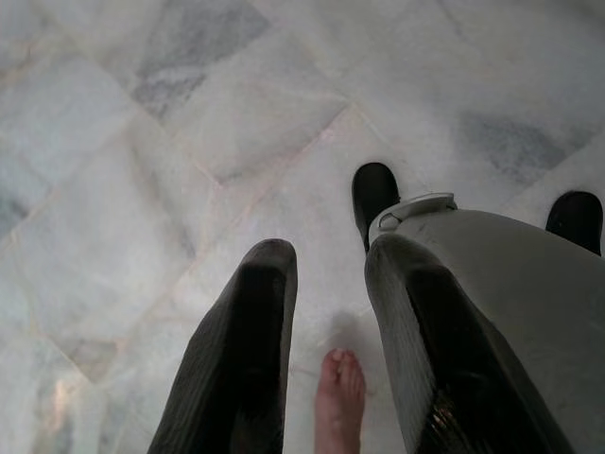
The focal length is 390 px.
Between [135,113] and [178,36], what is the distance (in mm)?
150

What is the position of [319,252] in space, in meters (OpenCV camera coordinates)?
(0.026, 0.037, 0.647)

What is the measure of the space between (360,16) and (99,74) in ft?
1.511

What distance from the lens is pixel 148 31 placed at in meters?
0.652

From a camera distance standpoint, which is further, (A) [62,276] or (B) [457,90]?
(A) [62,276]

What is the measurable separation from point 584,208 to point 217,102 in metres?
0.598

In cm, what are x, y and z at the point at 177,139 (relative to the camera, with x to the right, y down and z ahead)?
(-22.1, -15.7, 66.6)

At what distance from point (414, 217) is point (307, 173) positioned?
1.255 feet

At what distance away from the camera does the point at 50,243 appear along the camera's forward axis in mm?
727

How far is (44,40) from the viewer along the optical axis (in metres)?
0.682

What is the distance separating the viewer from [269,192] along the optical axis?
652 mm

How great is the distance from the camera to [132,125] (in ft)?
2.215

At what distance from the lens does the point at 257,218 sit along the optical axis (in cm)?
65.9

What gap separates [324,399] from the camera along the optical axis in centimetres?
57.1

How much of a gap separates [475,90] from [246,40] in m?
0.375

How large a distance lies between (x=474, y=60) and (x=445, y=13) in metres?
0.083

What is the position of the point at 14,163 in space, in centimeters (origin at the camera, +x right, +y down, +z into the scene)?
(-54.6, -12.7, 72.0)

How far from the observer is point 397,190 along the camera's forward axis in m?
0.612

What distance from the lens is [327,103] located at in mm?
622

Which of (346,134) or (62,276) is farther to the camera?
(62,276)
